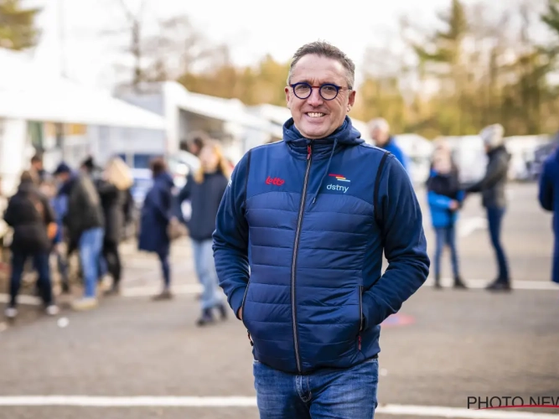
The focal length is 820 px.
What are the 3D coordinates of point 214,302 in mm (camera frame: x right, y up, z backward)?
(-727, -1038, -9110)

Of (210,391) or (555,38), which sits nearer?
(210,391)

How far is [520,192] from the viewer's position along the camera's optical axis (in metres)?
42.3

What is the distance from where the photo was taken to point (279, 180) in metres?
3.00

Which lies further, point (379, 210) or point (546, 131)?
point (546, 131)

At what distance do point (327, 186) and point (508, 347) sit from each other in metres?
5.12

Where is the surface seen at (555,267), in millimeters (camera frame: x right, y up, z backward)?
(1960, -414, -5825)

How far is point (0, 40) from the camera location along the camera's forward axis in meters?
43.1

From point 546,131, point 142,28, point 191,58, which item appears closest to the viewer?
point 142,28

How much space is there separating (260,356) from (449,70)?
7373 cm

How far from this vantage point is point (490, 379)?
6.34 m

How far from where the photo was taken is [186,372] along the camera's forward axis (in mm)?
6880

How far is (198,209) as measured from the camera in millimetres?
9322

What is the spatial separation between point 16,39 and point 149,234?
39897 millimetres

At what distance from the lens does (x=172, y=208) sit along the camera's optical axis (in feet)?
36.7

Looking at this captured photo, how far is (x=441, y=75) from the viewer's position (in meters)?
74.0

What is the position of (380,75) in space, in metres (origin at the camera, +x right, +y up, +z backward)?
(9.56, 12.68, -77.24)

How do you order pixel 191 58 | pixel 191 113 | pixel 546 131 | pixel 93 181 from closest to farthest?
1. pixel 93 181
2. pixel 191 113
3. pixel 191 58
4. pixel 546 131

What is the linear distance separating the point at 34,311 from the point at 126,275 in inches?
133

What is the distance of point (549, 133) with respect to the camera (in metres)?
69.2

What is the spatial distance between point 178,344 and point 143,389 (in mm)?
1690

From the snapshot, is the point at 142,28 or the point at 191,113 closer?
the point at 191,113

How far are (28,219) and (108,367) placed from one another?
3.36 meters
